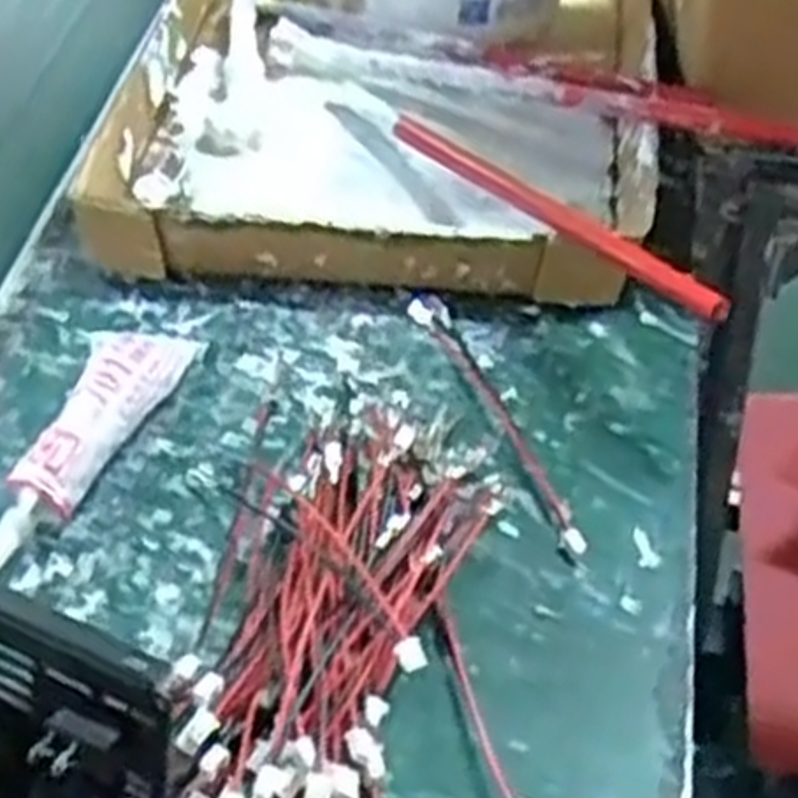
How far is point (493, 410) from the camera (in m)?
0.503
